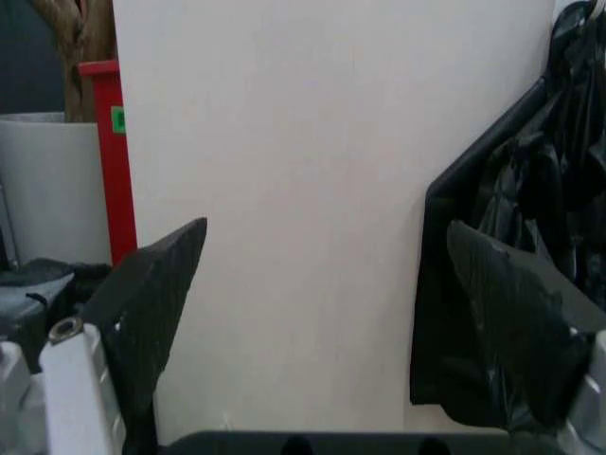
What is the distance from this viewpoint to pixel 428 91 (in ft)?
1.337

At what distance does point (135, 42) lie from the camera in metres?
0.447

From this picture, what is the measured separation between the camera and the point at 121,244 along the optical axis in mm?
668

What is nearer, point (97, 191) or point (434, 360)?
point (434, 360)

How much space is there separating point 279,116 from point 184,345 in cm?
34.3

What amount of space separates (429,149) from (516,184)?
0.109 meters

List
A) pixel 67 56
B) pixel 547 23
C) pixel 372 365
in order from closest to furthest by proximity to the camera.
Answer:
pixel 547 23
pixel 372 365
pixel 67 56

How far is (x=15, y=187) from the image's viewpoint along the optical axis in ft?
2.361

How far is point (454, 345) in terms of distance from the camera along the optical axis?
43.7 centimetres

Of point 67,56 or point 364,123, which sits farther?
point 67,56

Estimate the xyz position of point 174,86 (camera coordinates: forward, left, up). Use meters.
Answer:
(0.453, 0.187, 0.159)

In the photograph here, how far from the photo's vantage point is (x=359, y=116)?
426 millimetres

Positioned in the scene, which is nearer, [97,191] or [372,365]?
[372,365]

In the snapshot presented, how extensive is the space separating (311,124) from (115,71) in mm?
437

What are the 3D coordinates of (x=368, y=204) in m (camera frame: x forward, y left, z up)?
(0.449, -0.100, 0.028)

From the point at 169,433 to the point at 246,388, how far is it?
7.25 inches

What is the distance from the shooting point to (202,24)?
0.429 meters

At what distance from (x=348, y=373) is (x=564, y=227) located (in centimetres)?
33.2

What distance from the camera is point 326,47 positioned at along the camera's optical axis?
41.4 centimetres

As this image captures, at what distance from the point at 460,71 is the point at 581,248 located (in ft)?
0.734

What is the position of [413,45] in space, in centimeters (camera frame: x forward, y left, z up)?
(39.9, -14.8, 18.1)

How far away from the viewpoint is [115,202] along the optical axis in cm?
65.7

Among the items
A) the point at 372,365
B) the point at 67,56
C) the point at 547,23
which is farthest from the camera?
the point at 67,56
